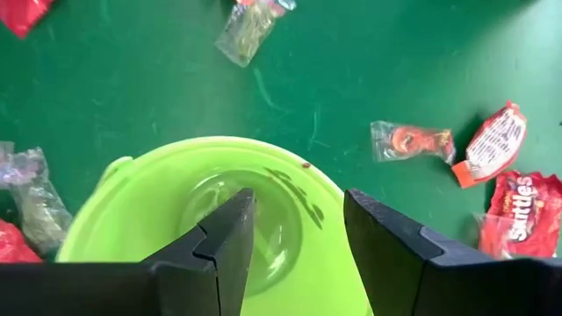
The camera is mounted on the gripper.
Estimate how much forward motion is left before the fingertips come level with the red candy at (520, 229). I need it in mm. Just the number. 116
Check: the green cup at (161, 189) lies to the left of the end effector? Yes
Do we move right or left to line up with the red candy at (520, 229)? right
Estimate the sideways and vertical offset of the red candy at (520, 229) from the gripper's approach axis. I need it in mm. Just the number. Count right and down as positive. (203, 93)
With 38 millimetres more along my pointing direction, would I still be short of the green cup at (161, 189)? Yes
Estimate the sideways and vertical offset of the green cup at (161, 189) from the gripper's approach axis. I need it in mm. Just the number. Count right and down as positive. (-85, 27)
